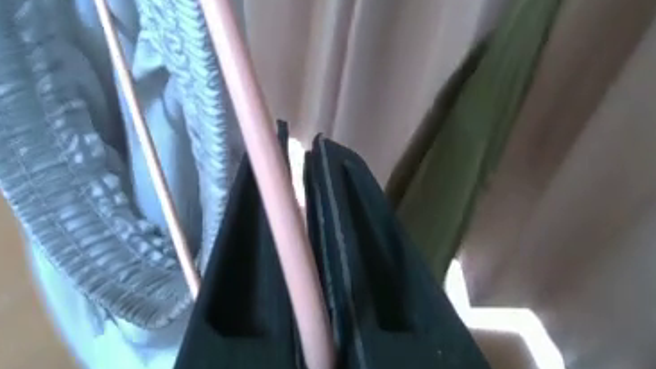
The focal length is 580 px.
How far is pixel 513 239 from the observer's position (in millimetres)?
1045

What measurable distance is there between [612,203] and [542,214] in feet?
0.385

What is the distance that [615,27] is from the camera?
2.284 ft

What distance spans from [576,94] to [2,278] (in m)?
1.054

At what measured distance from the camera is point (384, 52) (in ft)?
2.997

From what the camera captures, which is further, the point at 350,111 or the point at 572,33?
the point at 350,111

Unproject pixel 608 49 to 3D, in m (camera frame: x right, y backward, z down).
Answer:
(0.325, -0.719, -0.159)

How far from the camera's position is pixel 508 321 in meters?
1.142

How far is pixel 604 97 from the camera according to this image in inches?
29.95

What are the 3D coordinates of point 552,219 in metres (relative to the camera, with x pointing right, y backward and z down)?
(0.347, -0.958, 0.054)

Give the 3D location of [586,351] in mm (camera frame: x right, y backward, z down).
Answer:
(474, -1140, 310)

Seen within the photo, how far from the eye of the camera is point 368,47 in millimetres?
901

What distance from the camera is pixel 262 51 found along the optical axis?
1.044 metres

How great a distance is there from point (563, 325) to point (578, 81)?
21.05 inches

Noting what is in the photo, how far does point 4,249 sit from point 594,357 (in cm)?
116.4

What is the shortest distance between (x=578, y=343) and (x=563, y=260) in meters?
0.225

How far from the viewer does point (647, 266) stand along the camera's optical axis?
90.7cm

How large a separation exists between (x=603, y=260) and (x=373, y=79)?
45.3cm

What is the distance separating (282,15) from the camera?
3.148ft
